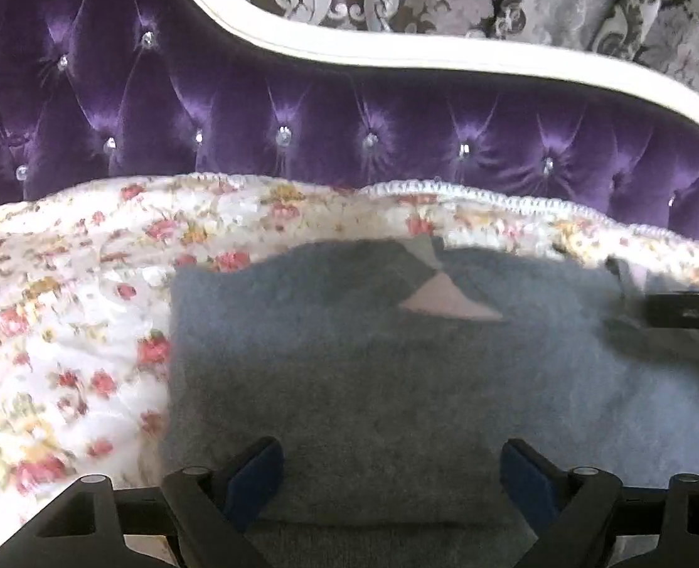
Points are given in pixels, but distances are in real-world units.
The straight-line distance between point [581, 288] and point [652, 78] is 14.1 in.
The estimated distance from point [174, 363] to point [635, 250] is 15.9 in.
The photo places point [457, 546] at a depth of 5.0 in.
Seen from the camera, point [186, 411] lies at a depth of 6.3 in.
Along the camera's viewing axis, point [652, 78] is 17.3 in out.
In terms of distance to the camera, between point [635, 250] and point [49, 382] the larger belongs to point [635, 250].
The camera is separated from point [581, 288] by 11.6 in.
